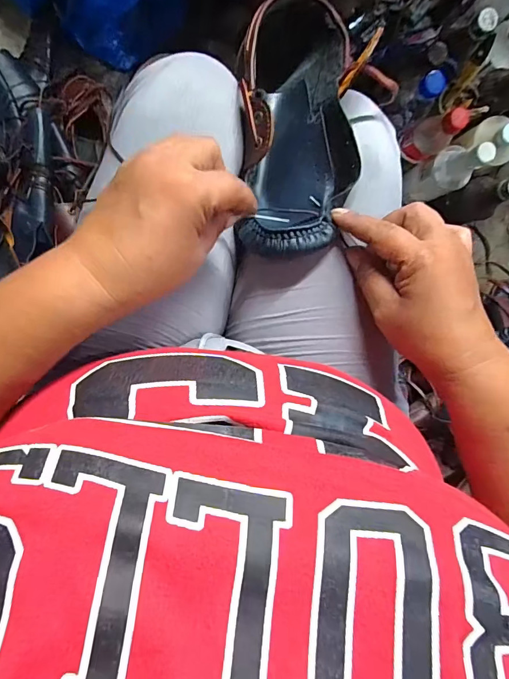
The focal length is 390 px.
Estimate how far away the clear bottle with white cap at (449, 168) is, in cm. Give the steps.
Opposite edges: (403, 197), (494, 144)
True span ≈ 17.3 cm
Span in the image = sqrt((494 - 403)^2 + (197 - 144)^2) = 105 px
Depth = focal length * true span / span in the image = 390 * 17.3 / 105 = 64.3 cm
